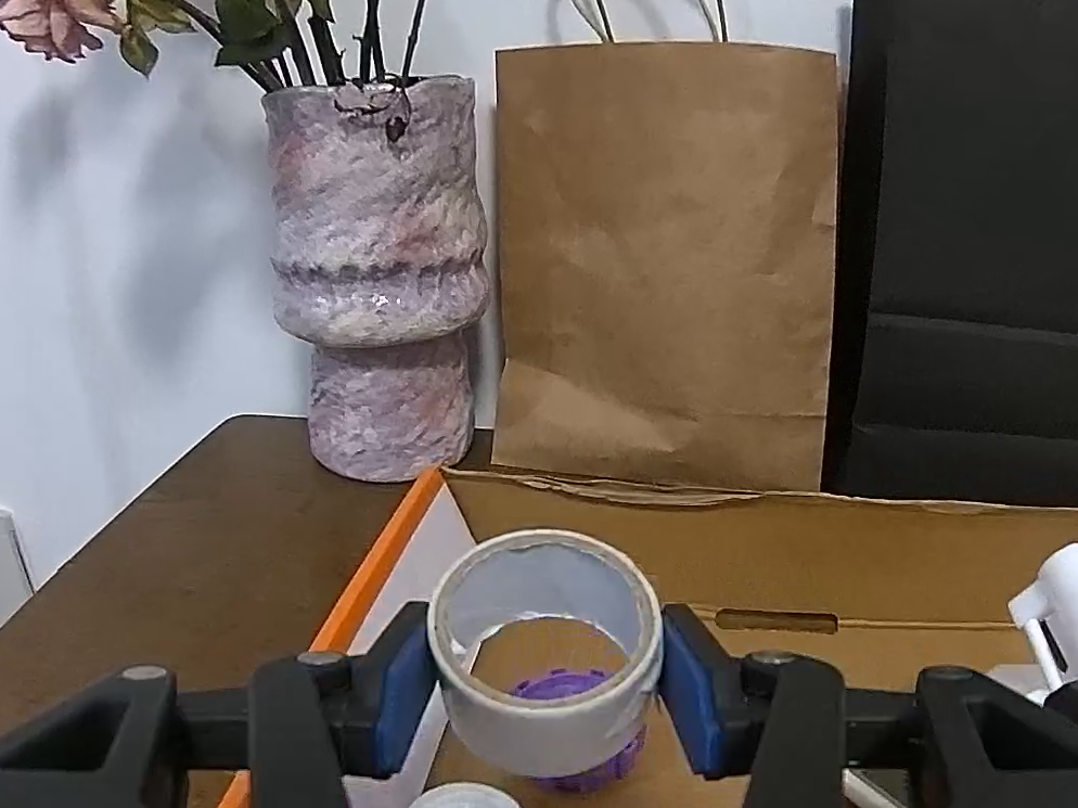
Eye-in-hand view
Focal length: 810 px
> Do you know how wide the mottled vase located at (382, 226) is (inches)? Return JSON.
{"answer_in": 5.0}
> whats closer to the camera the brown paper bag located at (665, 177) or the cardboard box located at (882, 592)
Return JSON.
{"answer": "cardboard box"}
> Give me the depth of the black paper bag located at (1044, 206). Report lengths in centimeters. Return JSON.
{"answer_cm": 37.2}
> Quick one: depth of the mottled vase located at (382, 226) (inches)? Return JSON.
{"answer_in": 16.7}
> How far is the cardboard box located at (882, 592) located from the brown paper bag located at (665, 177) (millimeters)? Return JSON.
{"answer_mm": 259}
